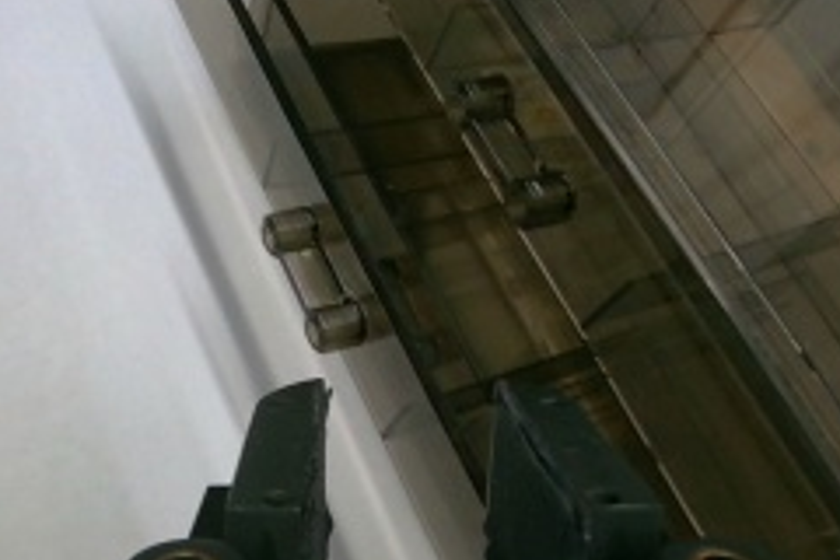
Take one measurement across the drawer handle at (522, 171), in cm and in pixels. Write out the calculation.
True size ≈ 3.4 cm
Opposite edges: (470, 82), (552, 221)
Size in the image = √((552 - 470)² + (221 - 82)²) = 161 px
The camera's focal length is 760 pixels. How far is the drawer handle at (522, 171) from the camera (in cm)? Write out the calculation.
Distance from the camera = focal length × true size / size in the image = 760 × 3.4 / 161 = 16.0 cm
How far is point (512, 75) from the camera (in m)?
0.149
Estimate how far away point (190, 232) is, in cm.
22.6
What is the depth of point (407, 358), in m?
0.152
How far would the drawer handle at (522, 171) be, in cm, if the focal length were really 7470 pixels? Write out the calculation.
Distance from the camera = focal length × true size / size in the image = 7470 × 3.4 / 161 = 157.8 cm
